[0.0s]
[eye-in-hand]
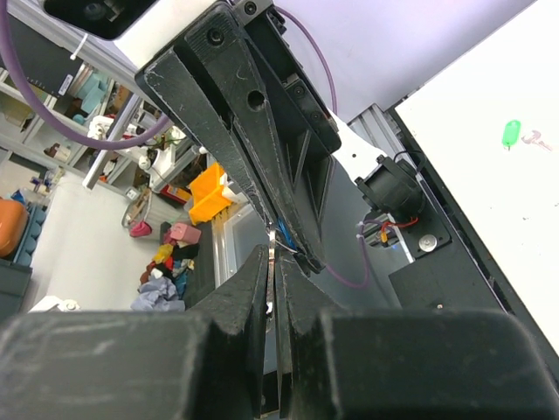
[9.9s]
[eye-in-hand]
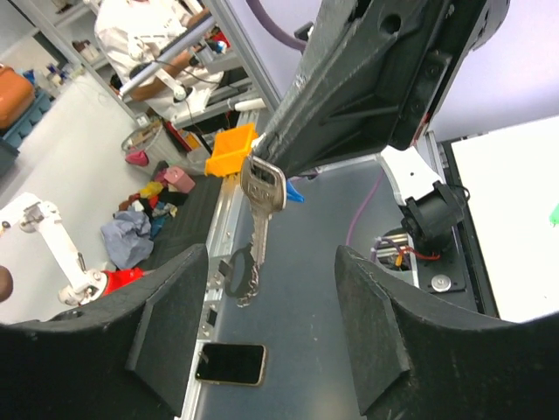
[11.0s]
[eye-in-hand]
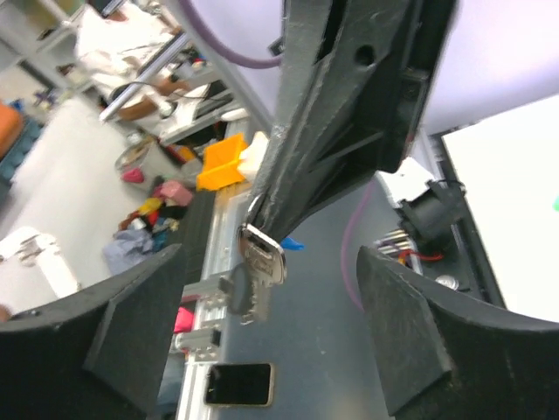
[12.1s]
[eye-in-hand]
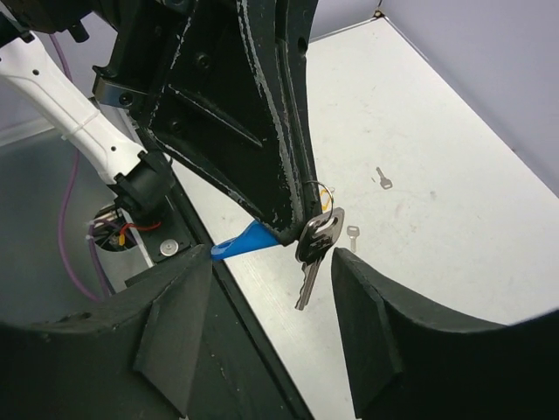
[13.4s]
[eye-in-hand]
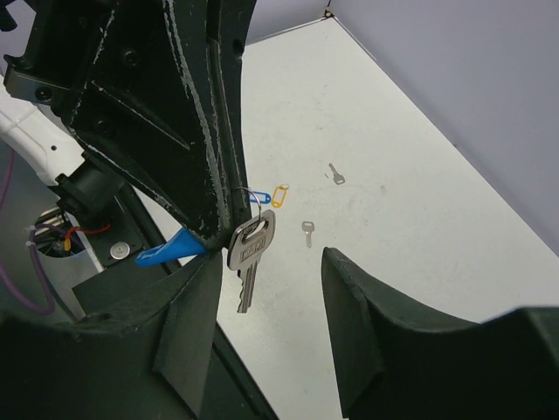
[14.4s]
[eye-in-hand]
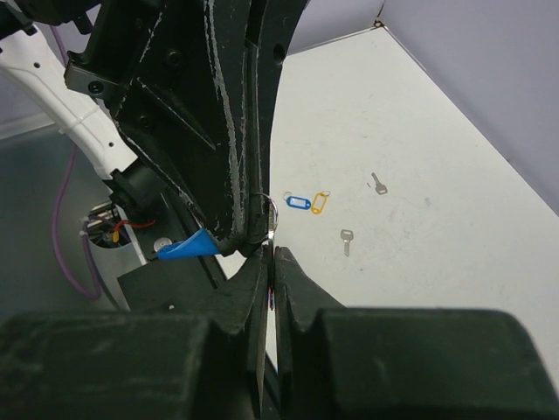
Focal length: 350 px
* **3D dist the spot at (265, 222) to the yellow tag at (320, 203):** 56.2 centimeters
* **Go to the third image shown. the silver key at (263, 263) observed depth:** 12.9 centimeters
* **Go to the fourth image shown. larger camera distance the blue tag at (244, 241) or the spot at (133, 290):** the blue tag at (244, 241)
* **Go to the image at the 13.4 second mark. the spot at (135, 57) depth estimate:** 13.1 centimeters
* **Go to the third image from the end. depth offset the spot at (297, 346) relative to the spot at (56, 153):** -9.3 centimeters
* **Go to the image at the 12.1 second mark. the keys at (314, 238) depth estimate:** 12.8 centimeters
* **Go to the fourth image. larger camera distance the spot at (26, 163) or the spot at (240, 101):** the spot at (26, 163)
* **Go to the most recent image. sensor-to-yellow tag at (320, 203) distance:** 68.1 centimeters
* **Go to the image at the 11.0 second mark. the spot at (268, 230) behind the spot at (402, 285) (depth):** 2.8 centimeters
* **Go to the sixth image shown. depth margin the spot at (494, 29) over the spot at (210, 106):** 59.5 centimeters
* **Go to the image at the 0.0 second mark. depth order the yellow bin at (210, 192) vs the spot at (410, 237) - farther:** the yellow bin at (210, 192)
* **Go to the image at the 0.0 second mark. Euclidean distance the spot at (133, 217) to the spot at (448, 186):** 253.4 centimeters
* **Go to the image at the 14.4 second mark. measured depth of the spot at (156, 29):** 12.9 centimeters
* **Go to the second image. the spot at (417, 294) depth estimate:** 9.1 centimeters
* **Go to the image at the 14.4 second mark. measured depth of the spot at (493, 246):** 69.3 centimeters
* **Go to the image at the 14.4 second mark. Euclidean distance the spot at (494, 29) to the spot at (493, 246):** 46.1 centimeters
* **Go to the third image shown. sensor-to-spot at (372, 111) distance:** 15.7 centimeters
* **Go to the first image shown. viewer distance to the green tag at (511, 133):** 56.1 centimeters
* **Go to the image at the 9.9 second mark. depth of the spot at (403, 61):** 15.9 centimeters
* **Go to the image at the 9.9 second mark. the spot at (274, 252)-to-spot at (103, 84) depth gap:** 184.1 centimeters
